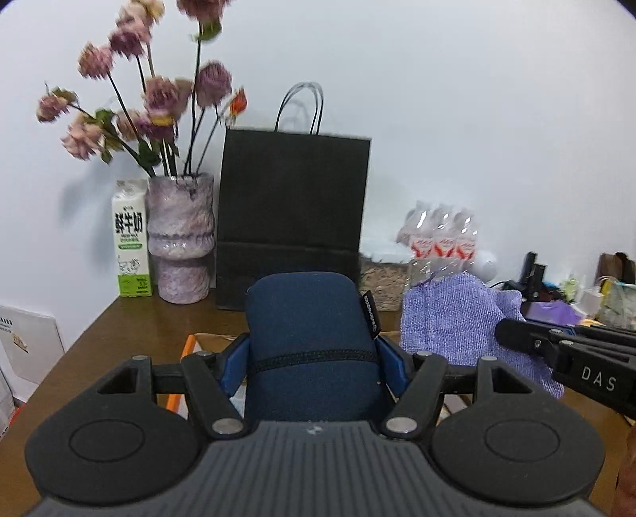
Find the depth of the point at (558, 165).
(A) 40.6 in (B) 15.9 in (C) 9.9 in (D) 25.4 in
(D) 25.4 in
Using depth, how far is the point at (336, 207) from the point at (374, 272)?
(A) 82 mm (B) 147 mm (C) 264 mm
(B) 147 mm
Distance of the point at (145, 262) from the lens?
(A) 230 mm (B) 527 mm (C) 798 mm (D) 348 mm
(B) 527 mm
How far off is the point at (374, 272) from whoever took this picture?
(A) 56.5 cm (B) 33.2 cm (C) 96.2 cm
(A) 56.5 cm
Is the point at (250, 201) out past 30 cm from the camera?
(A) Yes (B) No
(A) Yes
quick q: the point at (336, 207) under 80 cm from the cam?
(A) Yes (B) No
(A) Yes
